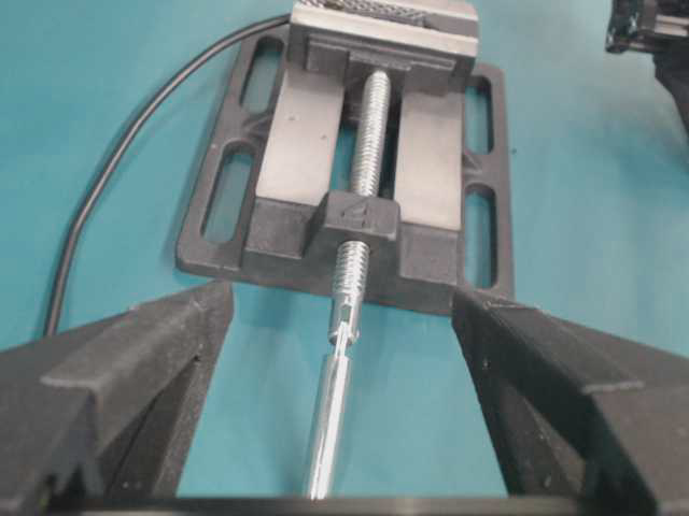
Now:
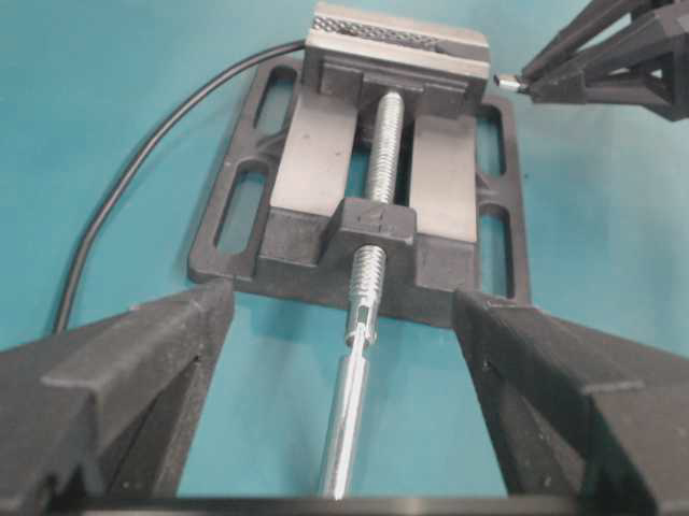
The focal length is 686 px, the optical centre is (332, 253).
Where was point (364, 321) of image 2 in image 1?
[347, 321]
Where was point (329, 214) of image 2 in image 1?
[315, 204]
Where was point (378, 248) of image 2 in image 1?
[361, 244]
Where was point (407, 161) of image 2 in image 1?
[394, 141]
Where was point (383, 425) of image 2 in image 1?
[367, 413]
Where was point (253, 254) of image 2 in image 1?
[240, 244]
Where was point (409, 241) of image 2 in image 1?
[392, 236]
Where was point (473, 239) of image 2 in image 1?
[457, 226]
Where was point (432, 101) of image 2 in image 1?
[419, 79]
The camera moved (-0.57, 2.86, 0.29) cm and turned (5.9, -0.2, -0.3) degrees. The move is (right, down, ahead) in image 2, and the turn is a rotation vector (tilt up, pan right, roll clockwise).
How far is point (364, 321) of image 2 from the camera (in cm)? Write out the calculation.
Same point in image 1: (347, 321)
Lens distortion: small
With the camera's turn undone = (347, 321) rotated by (-5.9, 0.2, 0.3) degrees = (349, 393)
Disparity in y = 393 - 321 = 72 px
Pixels from centre = 393 - 253 = 140 px
Depth = (focal length * move down - pixels from centre * move ahead) / disparity = (686 * 2.86 - 140 * 0.29) / 72 = (1961.96 - 40.6) / 72 = 1921.36 / 72 = 26.7 cm
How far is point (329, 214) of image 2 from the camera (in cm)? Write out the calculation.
Same point in image 1: (315, 204)
Lens distortion: small
With the camera's turn undone = (315, 204) rotated by (-5.9, 0.2, 0.3) degrees = (318, 275)
Disparity in y = 275 - 214 = 61 px
Pixels from centre = 275 - 253 = 22 px
Depth = (focal length * move down - pixels from centre * move ahead) / disparity = (686 * 2.86 - 22 * 0.29) / 61 = (1961.96 - 6.38) / 61 = 1955.58 / 61 = 32.1 cm
